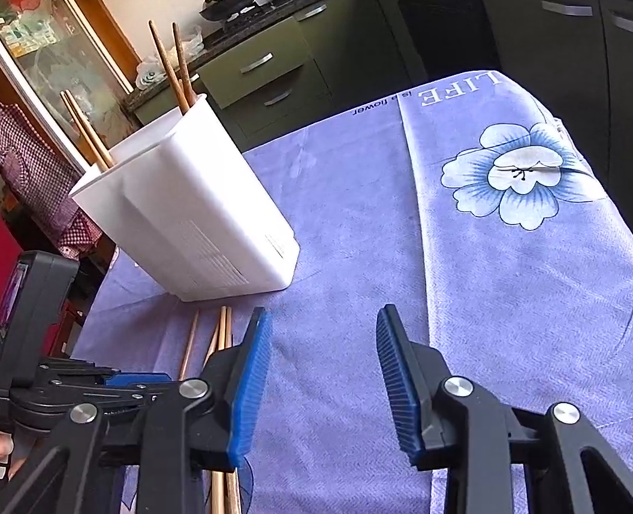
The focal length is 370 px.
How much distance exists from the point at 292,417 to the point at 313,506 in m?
0.062

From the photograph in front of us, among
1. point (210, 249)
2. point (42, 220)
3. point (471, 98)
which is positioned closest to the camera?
point (210, 249)

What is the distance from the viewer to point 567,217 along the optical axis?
0.217 meters

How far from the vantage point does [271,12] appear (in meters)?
1.406

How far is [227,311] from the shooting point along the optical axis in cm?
31.8

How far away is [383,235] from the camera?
0.964ft

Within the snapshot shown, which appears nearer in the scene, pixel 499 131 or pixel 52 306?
pixel 52 306

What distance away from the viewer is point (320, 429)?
0.209 metres

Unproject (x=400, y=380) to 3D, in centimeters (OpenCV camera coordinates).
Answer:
(2.1, 3.2, 8.9)

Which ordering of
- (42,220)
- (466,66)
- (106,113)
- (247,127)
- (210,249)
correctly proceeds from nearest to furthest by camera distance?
(210,249) → (466,66) → (42,220) → (106,113) → (247,127)

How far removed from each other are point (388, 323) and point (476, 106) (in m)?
0.340

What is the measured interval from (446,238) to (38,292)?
10.63 inches

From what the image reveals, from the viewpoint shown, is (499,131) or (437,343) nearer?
(437,343)

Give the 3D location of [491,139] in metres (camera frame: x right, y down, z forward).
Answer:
(0.165, -0.109, 0.307)

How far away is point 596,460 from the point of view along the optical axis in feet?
0.168

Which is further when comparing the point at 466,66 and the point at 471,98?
the point at 466,66

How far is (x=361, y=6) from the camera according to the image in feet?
4.564

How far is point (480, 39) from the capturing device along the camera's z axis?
2.676 feet

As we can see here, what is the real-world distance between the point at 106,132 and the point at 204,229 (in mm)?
1444

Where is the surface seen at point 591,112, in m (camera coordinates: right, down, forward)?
(0.560, -0.280, 0.551)

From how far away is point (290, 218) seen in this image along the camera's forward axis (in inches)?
14.58

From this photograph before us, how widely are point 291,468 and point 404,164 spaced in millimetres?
280

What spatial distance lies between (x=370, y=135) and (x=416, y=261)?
0.670 ft
